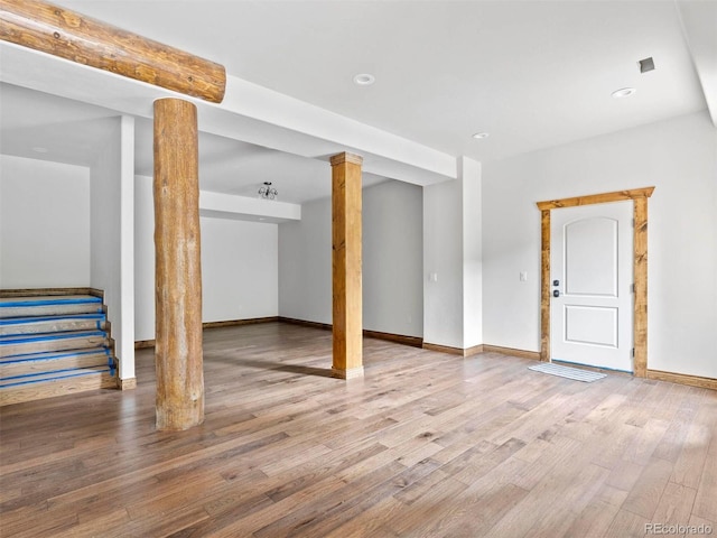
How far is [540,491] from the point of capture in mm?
2232

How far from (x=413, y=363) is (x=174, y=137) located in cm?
387

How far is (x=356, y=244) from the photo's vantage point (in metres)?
4.68

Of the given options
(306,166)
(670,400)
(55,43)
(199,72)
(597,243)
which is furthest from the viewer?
(306,166)

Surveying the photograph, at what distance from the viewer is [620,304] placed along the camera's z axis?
4691mm

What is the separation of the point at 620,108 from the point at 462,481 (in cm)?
396

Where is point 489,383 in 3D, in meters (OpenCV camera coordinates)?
(1.44, 1.26, 4.30)

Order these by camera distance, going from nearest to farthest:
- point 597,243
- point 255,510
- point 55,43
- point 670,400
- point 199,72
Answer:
1. point 255,510
2. point 55,43
3. point 199,72
4. point 670,400
5. point 597,243

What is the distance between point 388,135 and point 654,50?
8.45 ft

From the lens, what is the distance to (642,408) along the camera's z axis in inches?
140

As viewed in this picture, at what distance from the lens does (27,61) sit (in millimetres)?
2527

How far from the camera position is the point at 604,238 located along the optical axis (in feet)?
15.8

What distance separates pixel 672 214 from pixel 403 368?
3.52 m

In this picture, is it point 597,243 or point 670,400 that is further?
point 597,243

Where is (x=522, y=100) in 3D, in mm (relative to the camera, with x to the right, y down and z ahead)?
(1611, -1655, 3832)

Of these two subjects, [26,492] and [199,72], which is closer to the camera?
[26,492]

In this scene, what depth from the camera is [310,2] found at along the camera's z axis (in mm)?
2436

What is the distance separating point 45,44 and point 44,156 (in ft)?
12.8

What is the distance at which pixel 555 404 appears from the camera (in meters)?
3.67

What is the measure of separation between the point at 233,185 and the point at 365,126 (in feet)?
11.7

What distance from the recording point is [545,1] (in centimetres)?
244

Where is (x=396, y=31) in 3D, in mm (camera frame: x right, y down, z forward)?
(263, -1659, 2732)

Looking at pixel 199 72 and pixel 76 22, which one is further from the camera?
pixel 199 72
